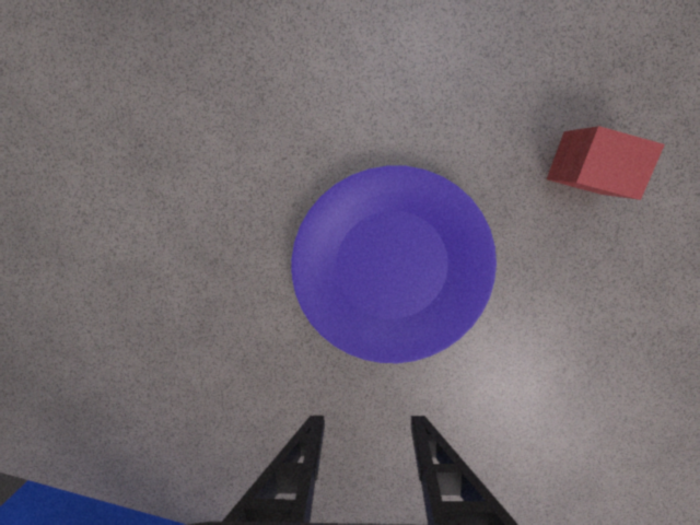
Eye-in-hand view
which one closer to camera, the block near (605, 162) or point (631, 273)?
the block near (605, 162)

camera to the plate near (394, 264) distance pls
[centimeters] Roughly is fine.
37 centimeters

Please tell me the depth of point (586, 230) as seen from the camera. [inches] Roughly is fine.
14 inches

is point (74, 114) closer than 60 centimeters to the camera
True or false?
true

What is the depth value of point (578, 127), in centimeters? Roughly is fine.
34 centimeters

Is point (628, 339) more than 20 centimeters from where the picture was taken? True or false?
true

